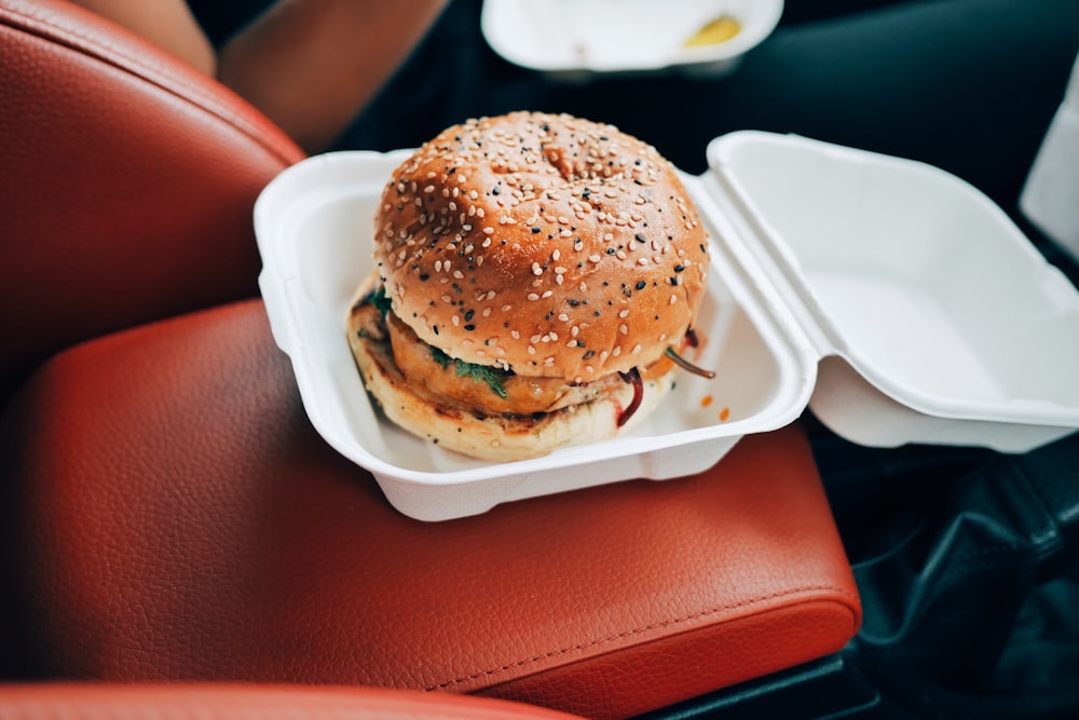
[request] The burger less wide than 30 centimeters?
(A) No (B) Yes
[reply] B
